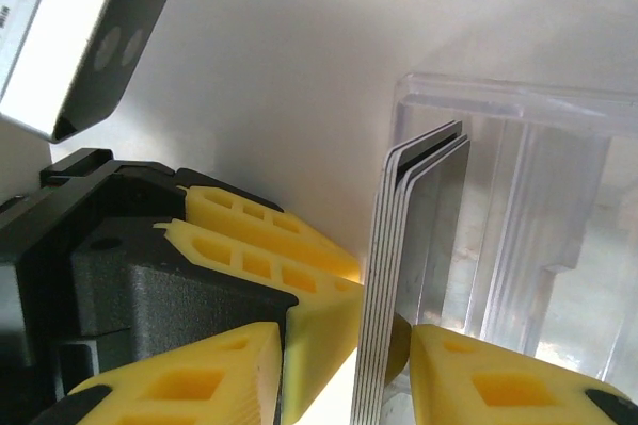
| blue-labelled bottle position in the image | not visible |
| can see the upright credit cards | Y |
